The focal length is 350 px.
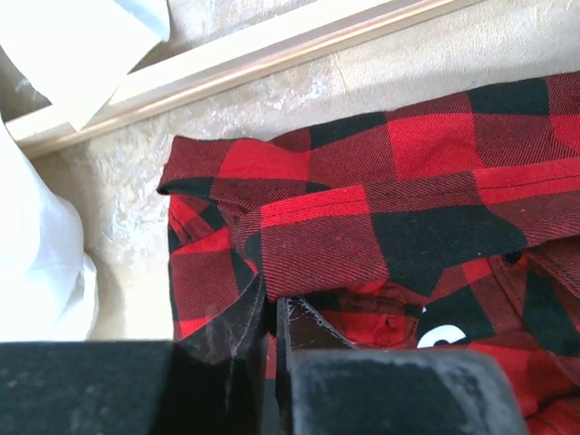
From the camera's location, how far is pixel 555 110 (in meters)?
0.171

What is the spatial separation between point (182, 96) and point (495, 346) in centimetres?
24.1

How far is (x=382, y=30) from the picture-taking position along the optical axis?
0.198 m

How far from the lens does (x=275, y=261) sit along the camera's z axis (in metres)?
0.119

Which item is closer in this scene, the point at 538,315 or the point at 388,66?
the point at 538,315

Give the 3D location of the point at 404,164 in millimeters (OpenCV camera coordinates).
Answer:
(54, -28, 173)

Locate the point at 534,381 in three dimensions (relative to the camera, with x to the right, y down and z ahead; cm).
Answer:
(13.9, 9.4, 20.2)

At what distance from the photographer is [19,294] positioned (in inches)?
8.76

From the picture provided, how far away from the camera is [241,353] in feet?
0.223

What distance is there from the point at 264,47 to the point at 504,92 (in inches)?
4.97

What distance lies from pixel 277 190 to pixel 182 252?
89 millimetres

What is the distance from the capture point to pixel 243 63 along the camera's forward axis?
0.635 ft

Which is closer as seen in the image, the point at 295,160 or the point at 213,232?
the point at 295,160

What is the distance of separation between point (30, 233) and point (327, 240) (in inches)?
7.92

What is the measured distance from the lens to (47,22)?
0.681 feet

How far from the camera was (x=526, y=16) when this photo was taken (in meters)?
0.192

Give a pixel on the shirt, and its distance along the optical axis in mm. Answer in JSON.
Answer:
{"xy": [408, 181], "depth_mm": 134}

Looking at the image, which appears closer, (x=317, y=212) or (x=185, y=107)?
(x=317, y=212)
